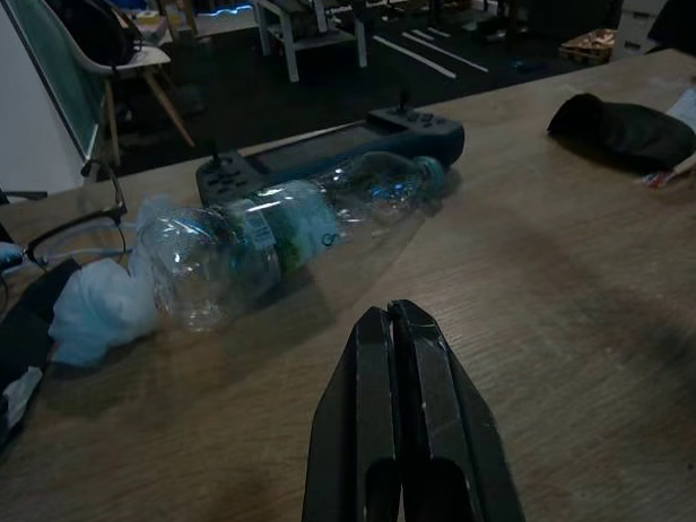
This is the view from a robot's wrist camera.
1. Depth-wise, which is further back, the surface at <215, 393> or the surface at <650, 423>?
the surface at <215, 393>
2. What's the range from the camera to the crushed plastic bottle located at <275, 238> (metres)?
0.236 m
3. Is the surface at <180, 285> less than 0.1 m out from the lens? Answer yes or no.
no
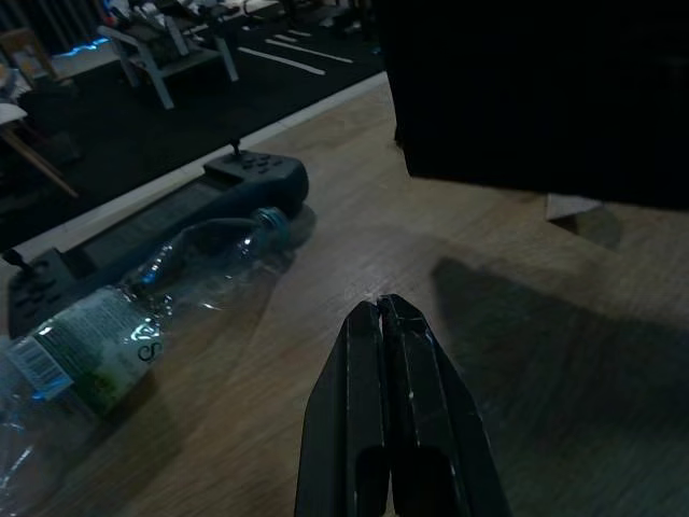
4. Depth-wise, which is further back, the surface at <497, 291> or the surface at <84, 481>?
the surface at <497, 291>
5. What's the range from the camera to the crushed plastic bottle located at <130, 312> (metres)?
0.206 m
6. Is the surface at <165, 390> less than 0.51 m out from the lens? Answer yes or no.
yes
